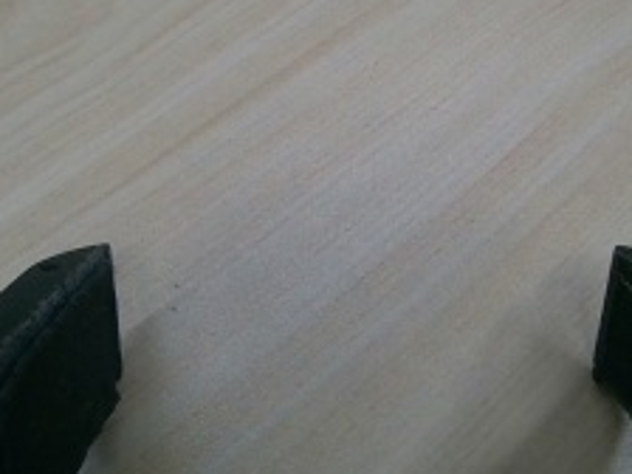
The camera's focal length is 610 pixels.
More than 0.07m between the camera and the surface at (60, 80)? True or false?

true

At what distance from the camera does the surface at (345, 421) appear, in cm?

10.2cm

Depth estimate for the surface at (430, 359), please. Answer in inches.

4.2in

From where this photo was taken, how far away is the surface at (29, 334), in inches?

2.7in

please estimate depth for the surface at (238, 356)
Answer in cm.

10.7cm

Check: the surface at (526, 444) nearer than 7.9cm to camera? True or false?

false

